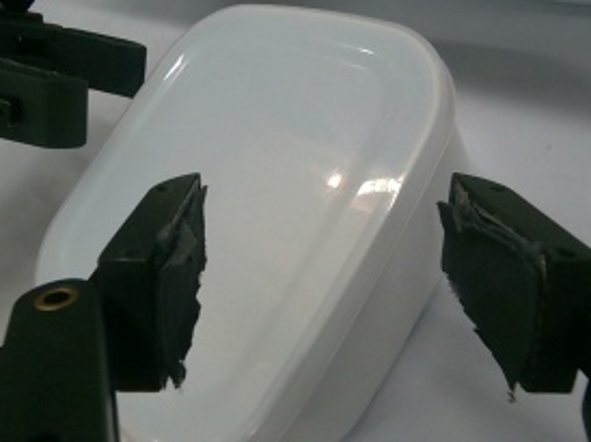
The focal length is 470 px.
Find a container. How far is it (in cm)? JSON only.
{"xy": [294, 141], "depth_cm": 12.4}
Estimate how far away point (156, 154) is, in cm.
15.3
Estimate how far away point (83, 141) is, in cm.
15.7
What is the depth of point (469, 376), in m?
0.139
